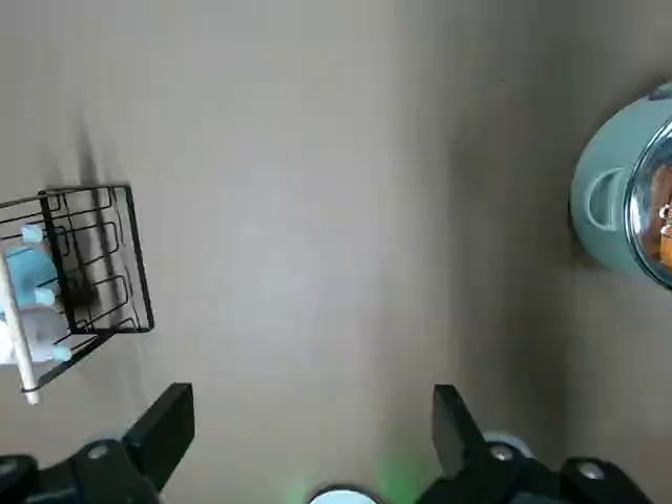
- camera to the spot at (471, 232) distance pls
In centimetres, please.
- roughly 59.0 cm
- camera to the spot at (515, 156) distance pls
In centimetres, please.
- roughly 56.2 cm
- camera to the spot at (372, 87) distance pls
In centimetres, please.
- roughly 54.9 cm
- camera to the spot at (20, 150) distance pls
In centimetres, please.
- roughly 59.1 cm
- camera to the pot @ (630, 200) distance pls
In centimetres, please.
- roughly 43.7 cm
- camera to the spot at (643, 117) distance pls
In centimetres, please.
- roughly 45.7 cm
